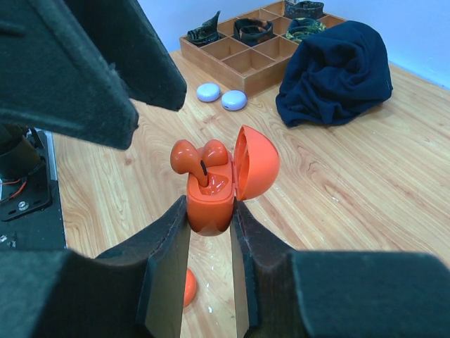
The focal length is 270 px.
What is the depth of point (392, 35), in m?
0.601
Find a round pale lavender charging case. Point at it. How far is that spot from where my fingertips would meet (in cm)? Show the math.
Where the fingertips would meet: at (211, 203), depth ≈ 14.9 cm
Round pale lavender charging case: at (208, 91), depth ≈ 55.1 cm
Ahead = object depth - fingertip depth = 55.1 - 14.9 = 40.2 cm
Right of the fingertips ≈ -2.3 cm
Down from the fingertips ≈ -17.1 cm
Straight-line distance = √(ahead² + right² + down²) = √(40.2² + (-2.3)² + (-17.1)²) = 43.7 cm
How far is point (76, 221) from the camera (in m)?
0.391
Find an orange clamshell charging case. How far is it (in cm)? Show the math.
Location: (249, 174)
Opposite edges: (188, 220), (270, 141)
Apparent span = √((270 - 188)² + (220 - 141)²) = 114 px
Real span ≈ 4.9 cm
Depth = focal length · real span / apparent span = 270 · 4.9 / 114 = 11.6 cm
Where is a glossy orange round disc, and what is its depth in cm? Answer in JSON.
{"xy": [191, 283], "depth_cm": 30.2}
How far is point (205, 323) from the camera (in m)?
0.288
